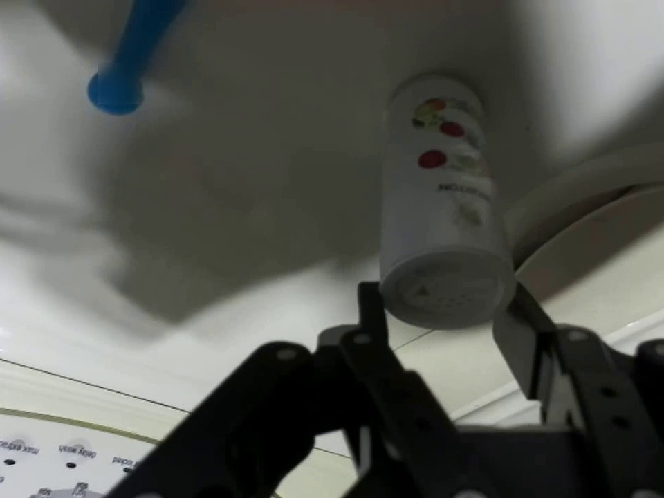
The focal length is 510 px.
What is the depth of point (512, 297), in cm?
15.0
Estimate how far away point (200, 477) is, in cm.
8.3
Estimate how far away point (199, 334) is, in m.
0.32
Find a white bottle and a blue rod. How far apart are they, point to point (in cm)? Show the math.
White bottle: pixel (436, 214), depth ≈ 14.8 cm
Blue rod: pixel (131, 63), depth ≈ 18.3 cm
Difference across the image ≈ 11.9 cm
Depth difference = 18.3 − 14.8 = 3.5 cm
Straight-line distance = √(difference across the image² + depth difference²) = √(11.9² + 3.5²) = 12.4 cm
